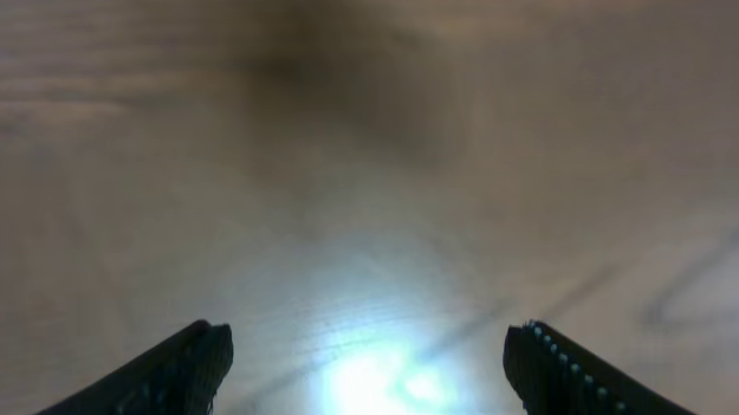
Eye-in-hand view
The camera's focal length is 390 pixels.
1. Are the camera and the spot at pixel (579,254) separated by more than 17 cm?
Yes
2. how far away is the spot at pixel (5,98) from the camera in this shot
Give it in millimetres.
221 mm or so.
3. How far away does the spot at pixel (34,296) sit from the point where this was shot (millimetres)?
The spot at pixel (34,296) sits about 225 mm away.
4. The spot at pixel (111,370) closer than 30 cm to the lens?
Yes
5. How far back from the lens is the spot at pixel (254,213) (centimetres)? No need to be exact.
The camera is 24 cm from the spot at pixel (254,213).
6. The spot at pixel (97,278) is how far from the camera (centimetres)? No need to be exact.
Roughly 23 cm.
